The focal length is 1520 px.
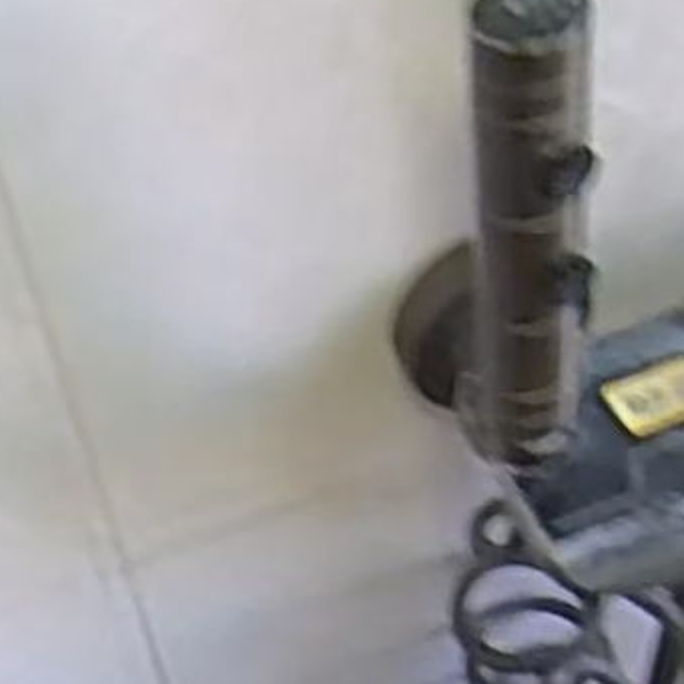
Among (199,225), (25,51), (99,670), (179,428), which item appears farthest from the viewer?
(99,670)

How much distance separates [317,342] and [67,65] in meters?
0.134

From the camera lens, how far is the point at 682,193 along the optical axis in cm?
47.6

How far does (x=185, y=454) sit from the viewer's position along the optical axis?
0.472 metres

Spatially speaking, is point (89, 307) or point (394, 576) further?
point (394, 576)

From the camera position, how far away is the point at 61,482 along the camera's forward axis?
0.462 m

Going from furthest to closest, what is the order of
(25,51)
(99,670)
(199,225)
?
(99,670), (199,225), (25,51)

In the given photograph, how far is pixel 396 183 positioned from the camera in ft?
1.384

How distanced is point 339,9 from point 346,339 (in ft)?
0.393

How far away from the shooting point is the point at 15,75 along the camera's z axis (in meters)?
0.357

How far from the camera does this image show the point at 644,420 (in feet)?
1.375

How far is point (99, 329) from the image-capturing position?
1.383 feet

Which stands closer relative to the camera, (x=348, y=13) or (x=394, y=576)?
(x=348, y=13)

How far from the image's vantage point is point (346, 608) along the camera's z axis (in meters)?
0.573

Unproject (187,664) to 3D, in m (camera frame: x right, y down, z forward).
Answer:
(-0.057, 0.119, 0.554)

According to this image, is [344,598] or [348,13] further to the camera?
[344,598]

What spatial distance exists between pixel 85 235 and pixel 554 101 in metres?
0.137

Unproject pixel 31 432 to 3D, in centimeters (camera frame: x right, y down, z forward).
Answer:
(-9.1, 2.6, 44.2)

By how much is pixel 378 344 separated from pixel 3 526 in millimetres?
130

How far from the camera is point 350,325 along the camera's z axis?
46.1 centimetres

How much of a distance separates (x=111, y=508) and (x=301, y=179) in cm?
13.2

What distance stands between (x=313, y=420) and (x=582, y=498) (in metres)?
0.111

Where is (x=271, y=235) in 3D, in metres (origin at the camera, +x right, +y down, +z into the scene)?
(-0.020, -0.029, 0.423)
